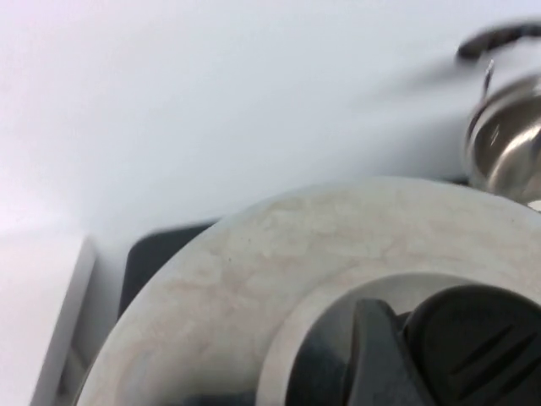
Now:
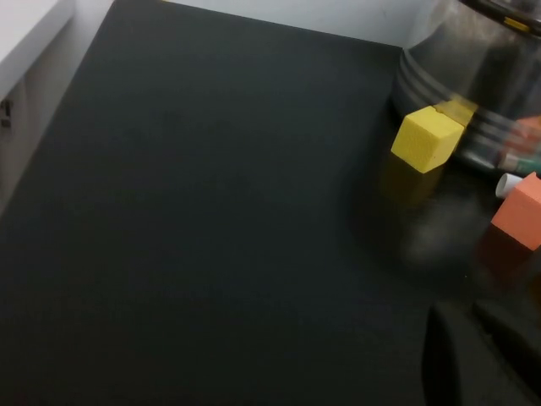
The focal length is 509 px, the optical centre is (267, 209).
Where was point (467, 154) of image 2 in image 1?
out of view
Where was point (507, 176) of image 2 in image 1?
out of view
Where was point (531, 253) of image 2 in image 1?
out of view
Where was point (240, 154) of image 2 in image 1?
out of view
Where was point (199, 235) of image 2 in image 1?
out of view
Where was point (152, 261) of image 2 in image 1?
out of view
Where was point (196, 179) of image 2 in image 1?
out of view
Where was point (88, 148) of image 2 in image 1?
out of view
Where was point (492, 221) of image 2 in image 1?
out of view
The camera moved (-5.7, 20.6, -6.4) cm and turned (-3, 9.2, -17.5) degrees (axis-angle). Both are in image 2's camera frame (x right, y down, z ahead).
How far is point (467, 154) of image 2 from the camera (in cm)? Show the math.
Match in image 1: out of view, so can't triangulate
Estimated depth ≈ 45.4 cm
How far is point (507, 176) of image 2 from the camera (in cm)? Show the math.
Match in image 1: out of view, so can't triangulate
Estimated depth ≈ 42.0 cm
